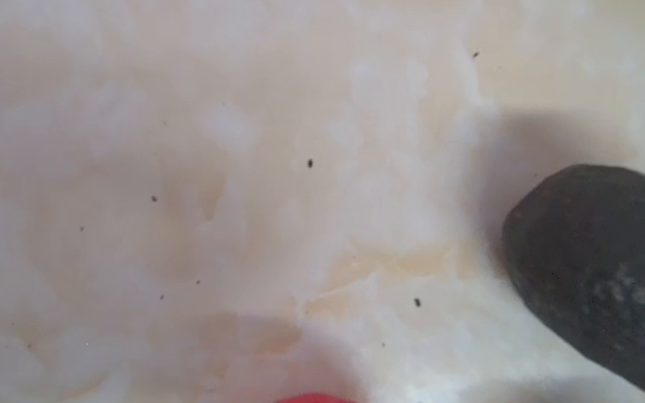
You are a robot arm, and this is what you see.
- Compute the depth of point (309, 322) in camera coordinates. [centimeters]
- 15.6 centimeters.
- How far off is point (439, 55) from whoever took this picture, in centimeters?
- 16.3 centimeters.
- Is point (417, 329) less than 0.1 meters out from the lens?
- No.
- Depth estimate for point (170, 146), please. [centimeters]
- 14.7 centimeters.
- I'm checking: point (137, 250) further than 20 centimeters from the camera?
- No.
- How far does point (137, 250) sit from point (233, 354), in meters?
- 0.041 meters.
